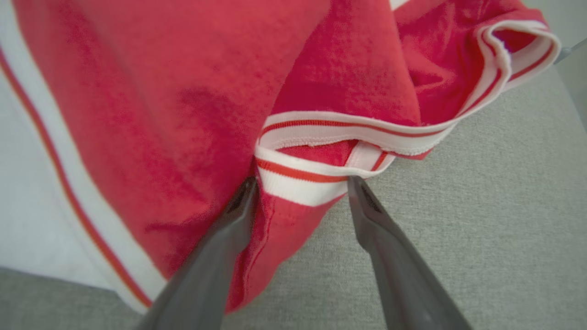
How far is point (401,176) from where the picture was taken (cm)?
Maybe 13.7 cm.
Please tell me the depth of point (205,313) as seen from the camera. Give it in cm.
6.0 cm or so.
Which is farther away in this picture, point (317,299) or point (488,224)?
Looks like point (488,224).
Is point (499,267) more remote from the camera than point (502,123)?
No.
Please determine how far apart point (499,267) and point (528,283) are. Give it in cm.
2.9 cm
